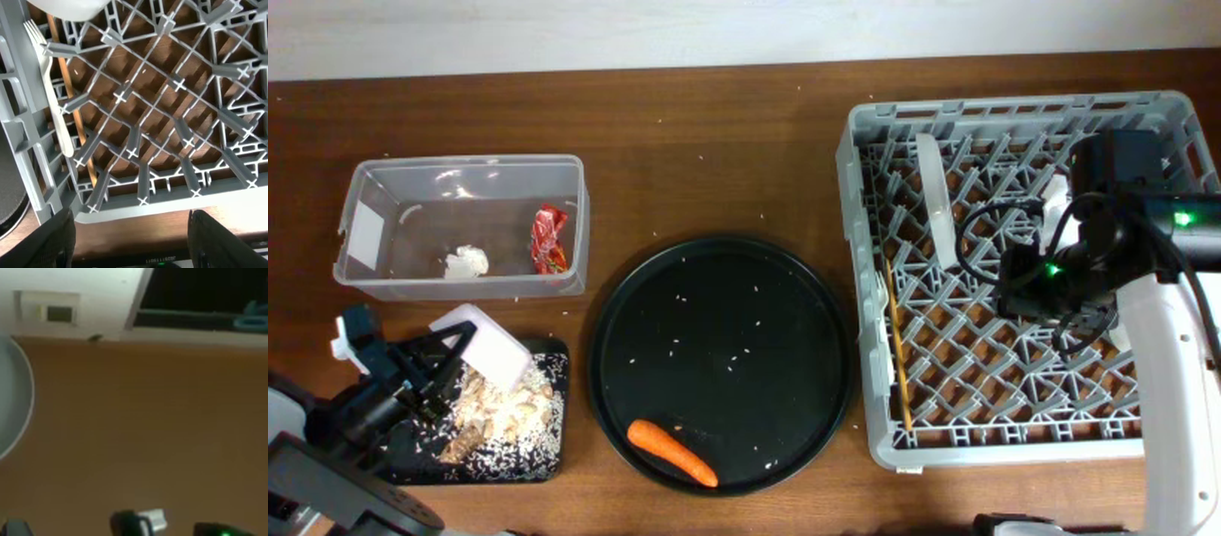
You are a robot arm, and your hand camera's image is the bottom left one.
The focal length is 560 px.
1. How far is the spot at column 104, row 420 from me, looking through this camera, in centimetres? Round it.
Its depth is about 117 centimetres.
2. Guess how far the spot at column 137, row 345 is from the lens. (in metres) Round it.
The spot at column 137, row 345 sits about 1.23 metres away.
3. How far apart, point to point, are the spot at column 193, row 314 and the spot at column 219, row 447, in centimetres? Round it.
That's roughly 27 centimetres.
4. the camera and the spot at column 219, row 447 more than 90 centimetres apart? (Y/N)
Y.
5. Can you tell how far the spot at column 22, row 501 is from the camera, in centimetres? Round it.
Approximately 111 centimetres.
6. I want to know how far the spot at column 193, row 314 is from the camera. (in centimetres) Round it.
115 centimetres.
